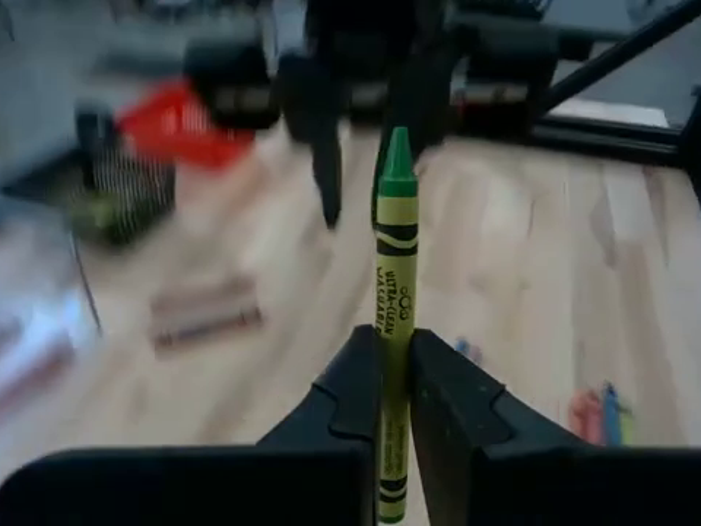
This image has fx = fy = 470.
Could you estimate how far the green crayon @ (x=392, y=278) is from the camera? A rough figure will do. Use a full sentence.
=> The green crayon @ (x=392, y=278) has a depth from the camera of 4 in.
The green crayon @ (x=392, y=278) to point (x=438, y=253), how far? A rough figure will do. Use a full sentence.
=> As the crow flies, the green crayon @ (x=392, y=278) to point (x=438, y=253) is 15 in.
Depth reading at point (x=390, y=63)? A rough figure will do. Use a full sentence.
=> Along the camera's viewing axis, point (x=390, y=63) is 9 in out.
What's the depth of point (x=438, y=253) in this frame? A rough figure will do. Use a full sentence.
=> Point (x=438, y=253) appears at a camera distance of 18 in.
